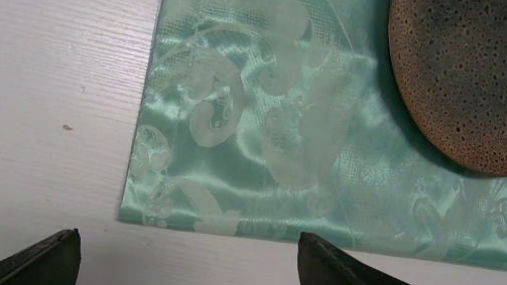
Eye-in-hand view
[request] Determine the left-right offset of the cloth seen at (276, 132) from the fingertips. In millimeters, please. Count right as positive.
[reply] 63
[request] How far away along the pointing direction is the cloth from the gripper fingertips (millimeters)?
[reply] 151
